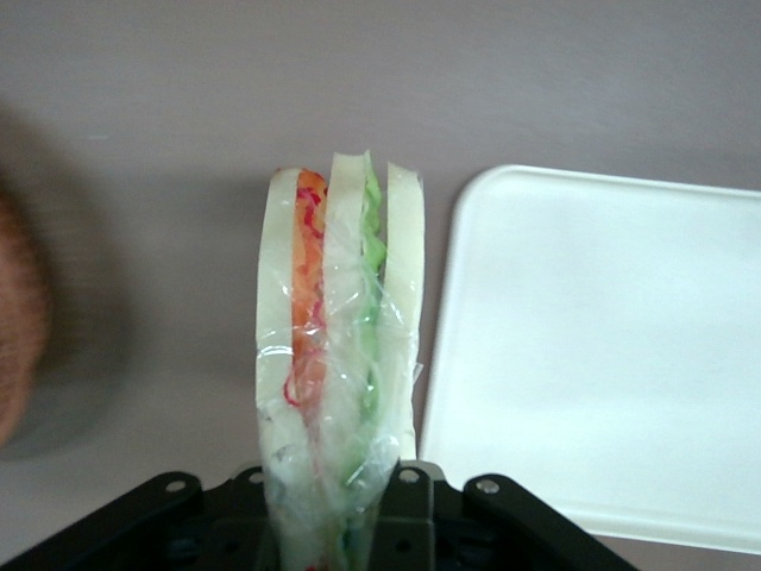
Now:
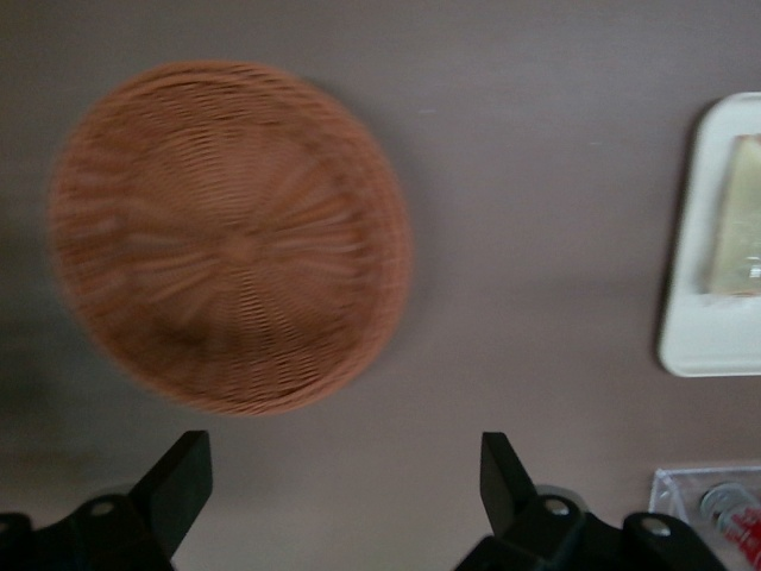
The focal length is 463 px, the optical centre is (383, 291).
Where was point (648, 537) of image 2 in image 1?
on the gripper
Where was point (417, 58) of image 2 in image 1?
[77, 67]
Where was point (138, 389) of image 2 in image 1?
out of view
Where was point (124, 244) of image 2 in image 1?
out of view
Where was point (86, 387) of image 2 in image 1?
out of view
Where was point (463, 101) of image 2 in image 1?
[141, 131]
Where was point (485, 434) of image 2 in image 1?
on the gripper
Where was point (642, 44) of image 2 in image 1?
[380, 82]
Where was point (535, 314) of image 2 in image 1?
[255, 411]
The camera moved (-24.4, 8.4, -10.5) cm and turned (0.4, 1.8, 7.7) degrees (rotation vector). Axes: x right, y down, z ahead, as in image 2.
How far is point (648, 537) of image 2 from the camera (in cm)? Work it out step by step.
Same point in image 1: it moves with the camera, so can't triangulate
Depth by eye ≈ 9.2 cm
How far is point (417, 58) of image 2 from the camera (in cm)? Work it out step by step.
Same point in image 1: (77, 67)
Lens distortion: small
Corrected for the turn = (77, 67) rotated by (-0.4, -1.8, -7.7) degrees = (29, 111)
Parallax in x = 29 - 417 = -388 px
Pixels from centre = 29 - 383 = -354 px
Depth = (focal length × move right - pixels from centre × move ahead) / parallax = (463 × (-24.4) - (-354) × (-10.5)) / (-388) = (-11297.2 - 3717) / (-388) = -15014.2 / (-388) = 38.7 cm
